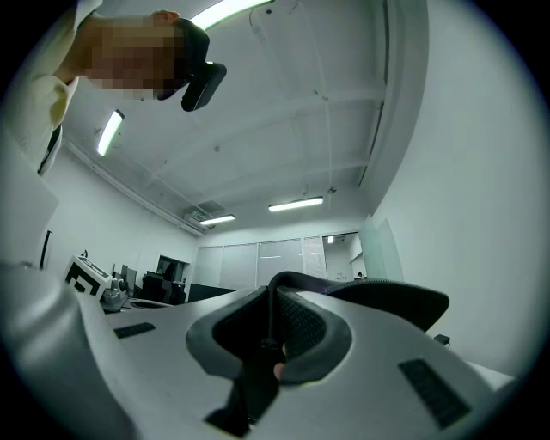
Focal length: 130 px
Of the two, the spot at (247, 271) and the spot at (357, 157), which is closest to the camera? spot at (357, 157)
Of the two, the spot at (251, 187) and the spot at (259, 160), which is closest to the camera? spot at (259, 160)
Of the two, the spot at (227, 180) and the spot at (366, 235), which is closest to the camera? spot at (366, 235)
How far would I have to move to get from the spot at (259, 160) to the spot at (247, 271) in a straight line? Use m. 2.60
